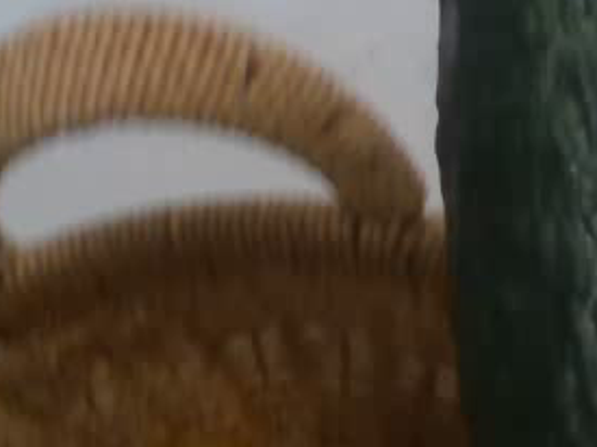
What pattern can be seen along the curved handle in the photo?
It has closely spaced wrapped bands running across it, like wound wicker or cane.
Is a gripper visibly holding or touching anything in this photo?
No gripper fingers are visible, so nothing can be seen being held or touched by one.
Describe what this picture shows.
A blurry close-up shows a brown woven basket with an arched handle against a pale grey background, with a dark green, bumpy, cucumber-like object standing upright along the right side.
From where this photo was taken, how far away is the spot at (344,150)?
~25.3cm
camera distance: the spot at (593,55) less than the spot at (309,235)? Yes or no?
Yes
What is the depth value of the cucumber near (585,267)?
~15.0cm
